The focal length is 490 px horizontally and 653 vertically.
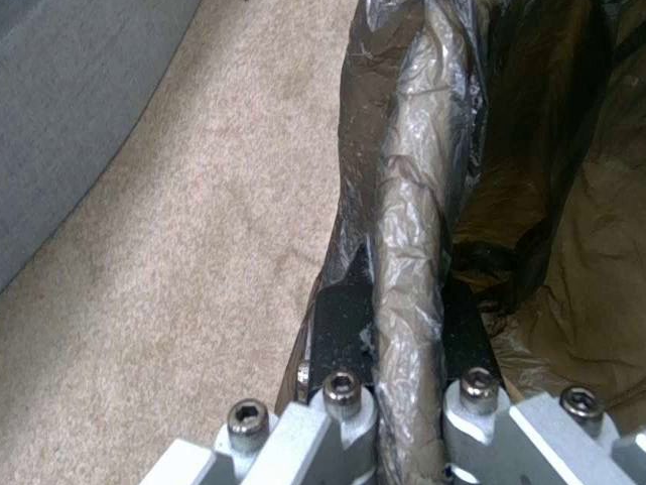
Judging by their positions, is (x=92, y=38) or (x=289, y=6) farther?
(x=289, y=6)

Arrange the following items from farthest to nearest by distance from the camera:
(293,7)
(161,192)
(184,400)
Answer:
(293,7), (161,192), (184,400)

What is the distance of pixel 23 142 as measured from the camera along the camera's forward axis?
56.4 centimetres

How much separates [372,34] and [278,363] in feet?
1.375

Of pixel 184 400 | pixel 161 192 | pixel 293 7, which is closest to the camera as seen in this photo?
pixel 184 400

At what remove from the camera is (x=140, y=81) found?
2.269 feet

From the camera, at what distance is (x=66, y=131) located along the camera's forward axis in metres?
0.602

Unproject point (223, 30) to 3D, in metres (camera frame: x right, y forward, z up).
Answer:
(-0.154, 0.773, 0.248)

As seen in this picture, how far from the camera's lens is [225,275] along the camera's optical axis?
1.923 feet

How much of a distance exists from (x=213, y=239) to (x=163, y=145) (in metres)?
0.146

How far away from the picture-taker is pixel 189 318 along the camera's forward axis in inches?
22.35

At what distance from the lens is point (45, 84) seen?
56.2cm

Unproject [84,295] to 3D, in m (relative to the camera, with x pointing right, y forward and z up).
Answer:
(-0.282, 0.598, -0.047)

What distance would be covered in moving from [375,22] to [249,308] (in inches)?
17.65

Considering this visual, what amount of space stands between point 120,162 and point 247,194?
0.610ft

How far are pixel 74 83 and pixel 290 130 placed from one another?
0.862 ft

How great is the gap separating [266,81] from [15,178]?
0.324 m

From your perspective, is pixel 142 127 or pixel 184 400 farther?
pixel 142 127

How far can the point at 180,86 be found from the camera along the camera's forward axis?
0.727 m

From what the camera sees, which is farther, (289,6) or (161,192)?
(289,6)

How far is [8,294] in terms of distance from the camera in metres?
0.610

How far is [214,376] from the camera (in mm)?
535

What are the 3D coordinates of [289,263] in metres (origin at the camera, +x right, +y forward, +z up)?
(-0.038, 0.581, -0.018)
